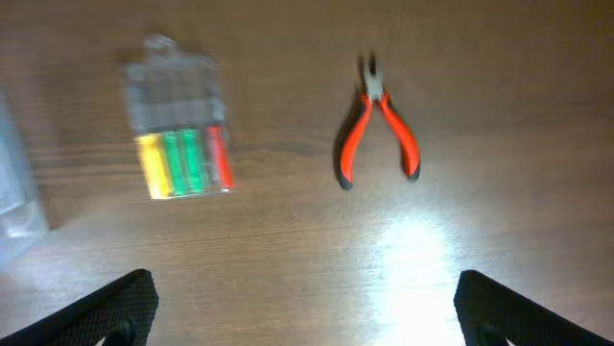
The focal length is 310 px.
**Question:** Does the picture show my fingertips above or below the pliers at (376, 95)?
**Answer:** below

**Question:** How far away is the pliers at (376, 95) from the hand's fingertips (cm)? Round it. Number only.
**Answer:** 20

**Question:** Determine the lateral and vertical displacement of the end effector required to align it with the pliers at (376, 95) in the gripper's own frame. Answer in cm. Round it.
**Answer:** right by 6, then up by 2

